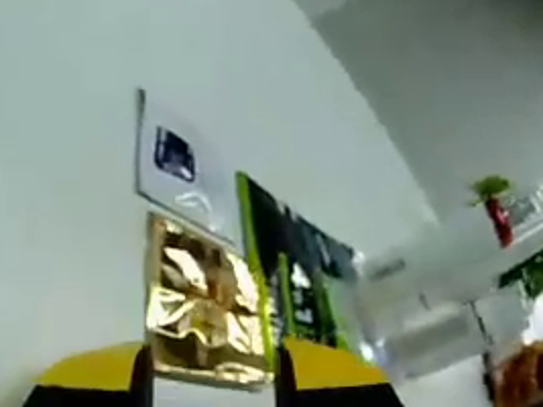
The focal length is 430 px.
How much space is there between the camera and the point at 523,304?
27.5 cm

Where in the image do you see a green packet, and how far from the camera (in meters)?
[289,255], 0.243 meters

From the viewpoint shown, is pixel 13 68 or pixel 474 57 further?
pixel 474 57

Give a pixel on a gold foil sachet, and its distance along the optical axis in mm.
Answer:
(206,318), 157 mm

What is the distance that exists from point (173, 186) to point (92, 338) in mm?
82

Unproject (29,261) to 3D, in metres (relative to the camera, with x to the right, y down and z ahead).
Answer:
(-0.063, 0.017, 0.101)

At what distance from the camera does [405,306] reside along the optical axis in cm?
33.4

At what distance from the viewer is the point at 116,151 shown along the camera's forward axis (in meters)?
0.154

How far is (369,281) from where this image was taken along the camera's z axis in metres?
0.337

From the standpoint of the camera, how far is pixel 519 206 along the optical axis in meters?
0.292

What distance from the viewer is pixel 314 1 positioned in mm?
2668

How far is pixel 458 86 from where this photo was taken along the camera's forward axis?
2.801 m

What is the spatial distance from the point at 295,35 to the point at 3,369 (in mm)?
685

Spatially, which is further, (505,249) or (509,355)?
(509,355)

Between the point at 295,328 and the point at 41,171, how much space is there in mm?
145

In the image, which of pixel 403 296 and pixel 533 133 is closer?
pixel 403 296

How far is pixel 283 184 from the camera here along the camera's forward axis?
0.955 ft

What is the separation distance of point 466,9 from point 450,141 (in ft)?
3.941

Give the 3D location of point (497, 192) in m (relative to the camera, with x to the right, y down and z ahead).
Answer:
(0.604, -0.012, 1.041)

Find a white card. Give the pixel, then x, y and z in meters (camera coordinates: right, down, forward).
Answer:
(171,157), at (-0.044, -0.020, 0.185)
